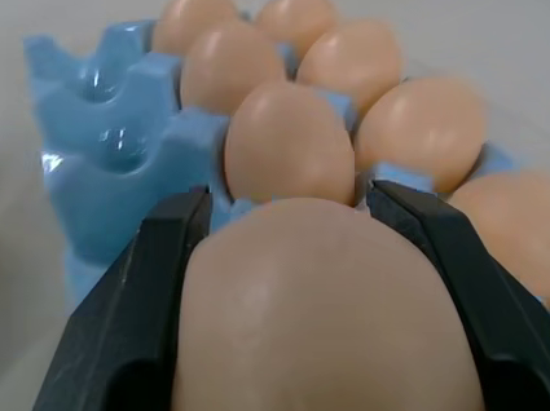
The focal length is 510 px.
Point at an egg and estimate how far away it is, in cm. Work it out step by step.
Location: (425, 127)
Edges: (367, 113), (482, 144)
Size in the image = sqrt((482 - 367)^2 + (144 - 113)^2) = 119 px
Physical size: about 3.8 cm
Distance = focal length * physical size / size in the image = 510 * 3.8 / 119 = 16.3 cm
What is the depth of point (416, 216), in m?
0.079
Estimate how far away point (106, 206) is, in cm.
15.0
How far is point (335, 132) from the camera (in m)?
0.137
